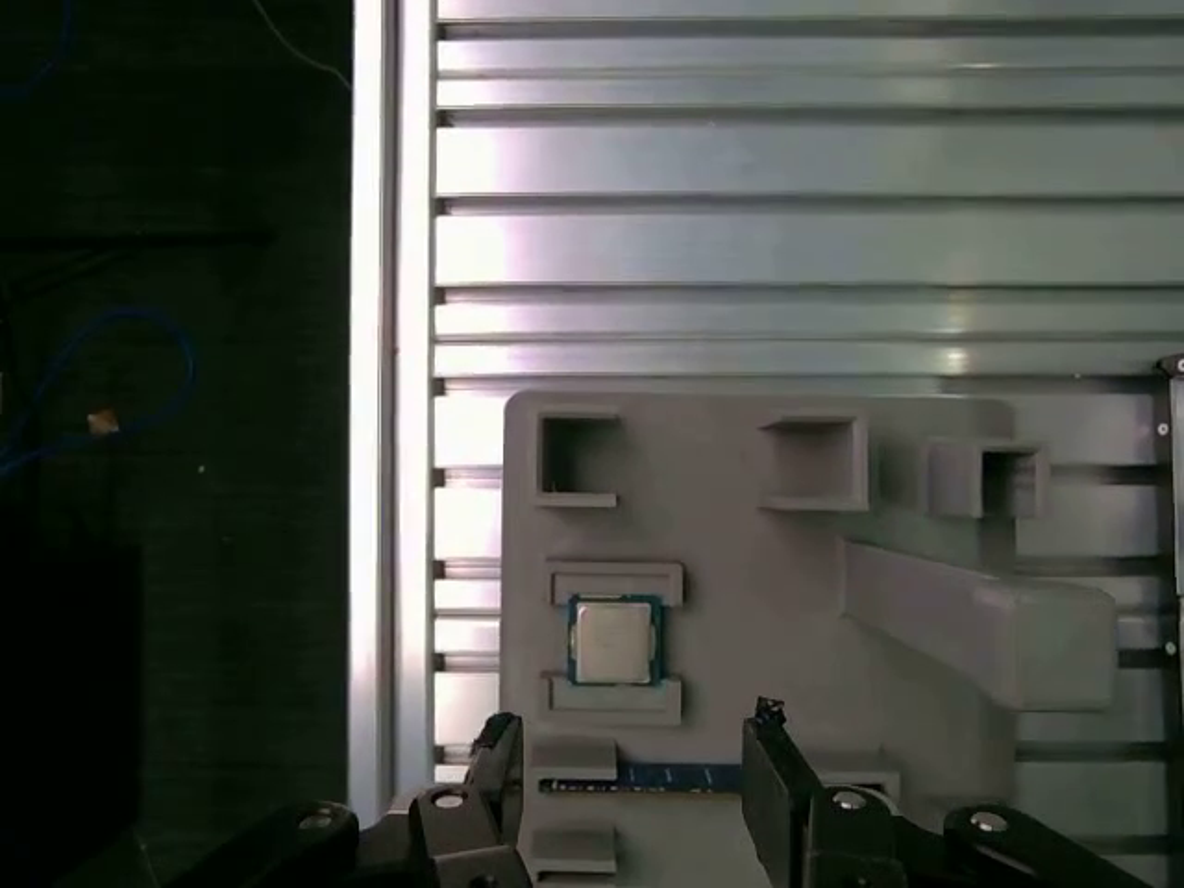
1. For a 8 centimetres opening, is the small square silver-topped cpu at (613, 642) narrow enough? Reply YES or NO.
YES
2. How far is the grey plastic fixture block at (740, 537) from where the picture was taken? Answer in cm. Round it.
Its depth is about 31 centimetres.
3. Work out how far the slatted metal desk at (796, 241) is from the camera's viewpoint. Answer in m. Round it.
The camera is 0.32 metres from the slatted metal desk at (796, 241).
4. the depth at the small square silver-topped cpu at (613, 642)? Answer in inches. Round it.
I'd estimate 12 inches.
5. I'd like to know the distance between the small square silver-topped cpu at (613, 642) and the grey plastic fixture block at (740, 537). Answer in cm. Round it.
Around 7 centimetres, point to point.
